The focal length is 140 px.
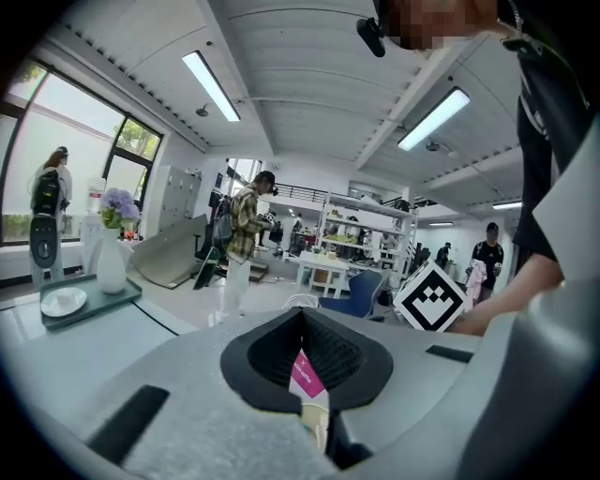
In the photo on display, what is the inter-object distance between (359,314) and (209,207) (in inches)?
165.31

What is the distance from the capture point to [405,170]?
8.736ft

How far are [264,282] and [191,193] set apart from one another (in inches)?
98.95

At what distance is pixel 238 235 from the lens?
1.265m

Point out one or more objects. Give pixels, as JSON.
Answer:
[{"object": "small pink sachet", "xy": [306, 373]}]

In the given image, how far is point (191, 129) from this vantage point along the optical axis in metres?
2.271

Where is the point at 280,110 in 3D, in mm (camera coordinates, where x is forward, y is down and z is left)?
(1790, -2029, 308)

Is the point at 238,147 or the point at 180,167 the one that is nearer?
the point at 180,167

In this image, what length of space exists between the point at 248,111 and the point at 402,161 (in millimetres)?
3113

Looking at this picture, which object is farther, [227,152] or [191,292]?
[227,152]

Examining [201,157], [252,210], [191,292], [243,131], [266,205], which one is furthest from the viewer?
[266,205]

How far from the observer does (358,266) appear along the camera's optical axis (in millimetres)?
2558

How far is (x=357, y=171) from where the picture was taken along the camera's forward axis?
3021 mm

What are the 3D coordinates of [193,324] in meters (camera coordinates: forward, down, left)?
(1.097, 0.870, 1.068)

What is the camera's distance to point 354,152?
262.1cm

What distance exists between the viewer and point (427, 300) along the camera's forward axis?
0.113m

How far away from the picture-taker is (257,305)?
5.942 feet

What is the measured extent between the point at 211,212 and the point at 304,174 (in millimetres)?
6330
